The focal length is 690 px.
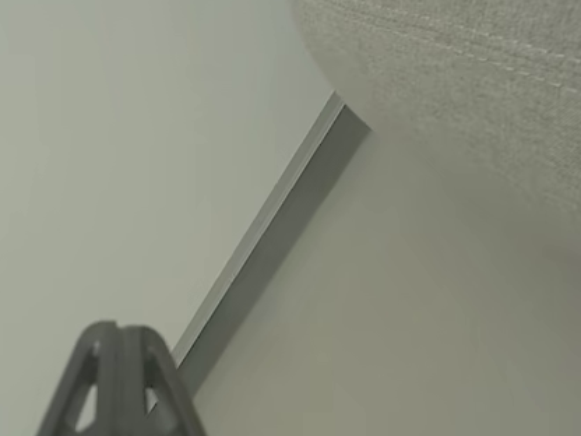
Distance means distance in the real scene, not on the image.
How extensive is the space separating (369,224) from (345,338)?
12.3cm

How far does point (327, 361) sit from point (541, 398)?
22.6 centimetres

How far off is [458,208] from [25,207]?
0.410 m

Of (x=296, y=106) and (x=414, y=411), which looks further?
(x=296, y=106)

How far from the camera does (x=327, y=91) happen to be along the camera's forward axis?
0.756 metres

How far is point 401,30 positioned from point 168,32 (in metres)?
0.394

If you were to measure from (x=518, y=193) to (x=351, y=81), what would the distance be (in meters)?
0.113

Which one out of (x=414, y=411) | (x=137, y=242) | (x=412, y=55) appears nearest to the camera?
(x=412, y=55)

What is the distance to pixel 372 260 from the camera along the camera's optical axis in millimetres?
743

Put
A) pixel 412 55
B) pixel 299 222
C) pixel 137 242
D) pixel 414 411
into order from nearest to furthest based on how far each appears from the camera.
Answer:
pixel 412 55, pixel 414 411, pixel 137 242, pixel 299 222

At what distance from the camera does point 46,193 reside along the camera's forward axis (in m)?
0.665

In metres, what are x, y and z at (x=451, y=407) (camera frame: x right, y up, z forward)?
(0.130, -0.159, 0.612)

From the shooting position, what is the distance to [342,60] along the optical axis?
0.369 metres

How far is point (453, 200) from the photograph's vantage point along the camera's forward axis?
2.279ft

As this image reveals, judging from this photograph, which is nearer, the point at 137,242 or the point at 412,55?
the point at 412,55

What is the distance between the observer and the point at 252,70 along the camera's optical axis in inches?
27.91

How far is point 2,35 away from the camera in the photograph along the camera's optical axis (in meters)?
0.589

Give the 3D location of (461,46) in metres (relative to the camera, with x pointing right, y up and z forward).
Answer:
(0.058, 0.060, 0.276)

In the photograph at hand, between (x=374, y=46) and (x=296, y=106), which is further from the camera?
(x=296, y=106)

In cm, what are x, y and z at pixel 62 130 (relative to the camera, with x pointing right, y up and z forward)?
(-21.8, 8.7, 64.8)

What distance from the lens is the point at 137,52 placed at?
0.651 meters

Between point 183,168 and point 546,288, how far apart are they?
34.4cm

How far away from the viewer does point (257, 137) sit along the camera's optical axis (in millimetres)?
743
